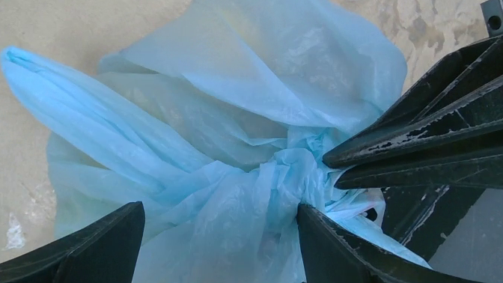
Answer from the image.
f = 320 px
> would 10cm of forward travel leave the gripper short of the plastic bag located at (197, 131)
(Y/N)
N
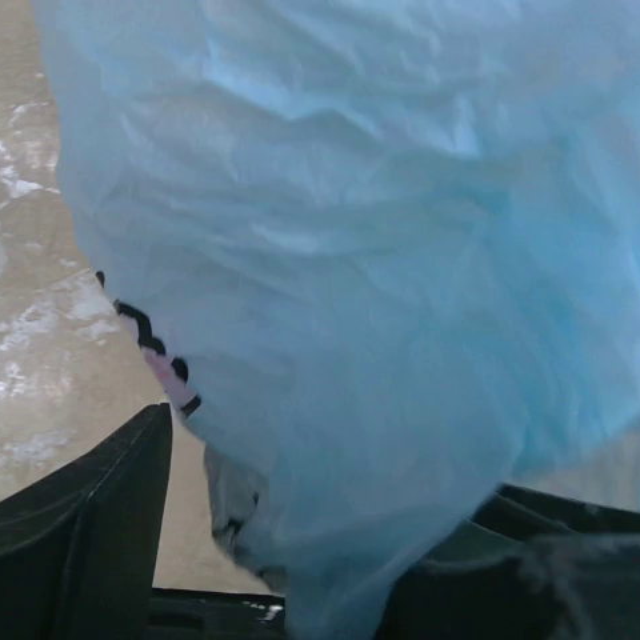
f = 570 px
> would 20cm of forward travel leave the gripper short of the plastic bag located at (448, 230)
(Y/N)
N
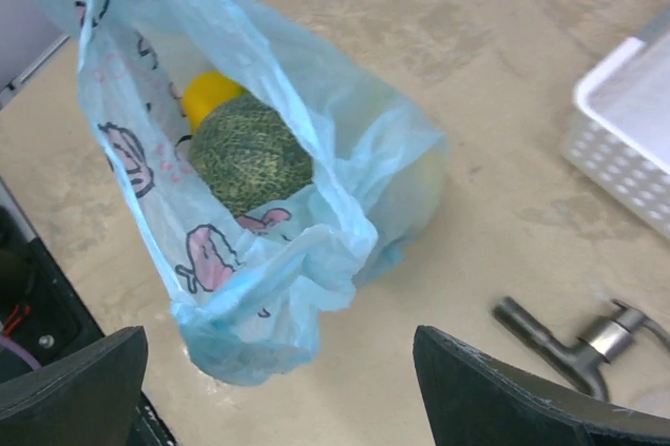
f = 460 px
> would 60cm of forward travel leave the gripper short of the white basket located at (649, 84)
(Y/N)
N
